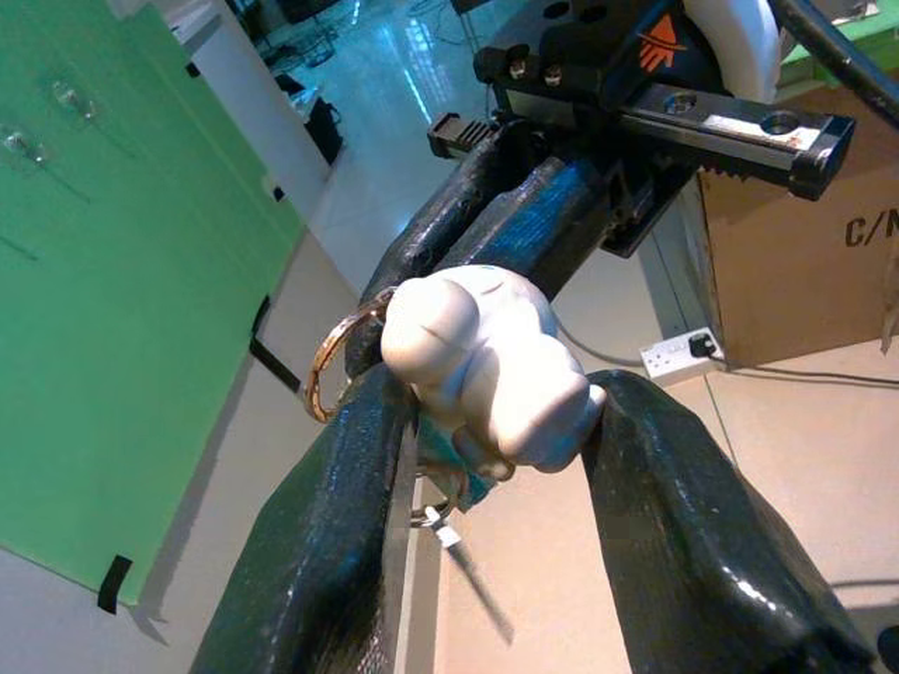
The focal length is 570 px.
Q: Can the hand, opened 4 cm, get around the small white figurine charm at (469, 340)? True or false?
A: True.
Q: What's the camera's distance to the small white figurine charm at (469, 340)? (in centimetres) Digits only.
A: 8.5
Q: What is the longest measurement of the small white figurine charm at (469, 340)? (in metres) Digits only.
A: 0.036
